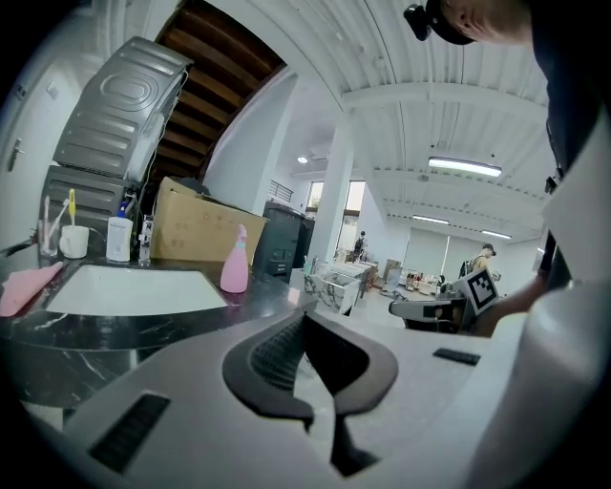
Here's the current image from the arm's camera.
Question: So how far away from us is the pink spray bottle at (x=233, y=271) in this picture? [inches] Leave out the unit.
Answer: 15.8

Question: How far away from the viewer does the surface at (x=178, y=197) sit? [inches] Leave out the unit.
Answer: 17.9

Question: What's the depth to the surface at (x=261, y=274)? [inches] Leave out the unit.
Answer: 25.5

